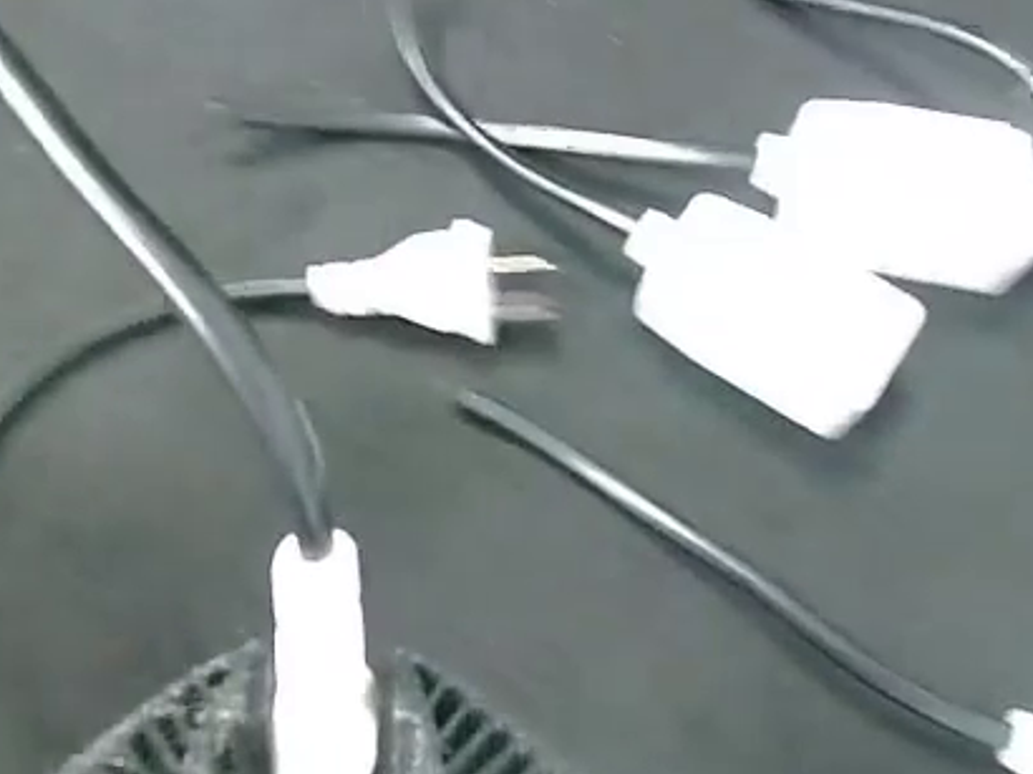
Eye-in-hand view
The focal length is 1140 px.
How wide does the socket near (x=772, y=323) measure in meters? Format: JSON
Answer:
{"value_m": 0.034}
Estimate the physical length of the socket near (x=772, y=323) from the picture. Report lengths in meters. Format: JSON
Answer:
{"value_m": 0.065}
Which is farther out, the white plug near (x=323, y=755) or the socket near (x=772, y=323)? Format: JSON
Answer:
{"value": "socket"}
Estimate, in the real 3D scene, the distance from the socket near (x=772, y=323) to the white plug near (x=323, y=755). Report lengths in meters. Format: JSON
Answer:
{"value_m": 0.162}
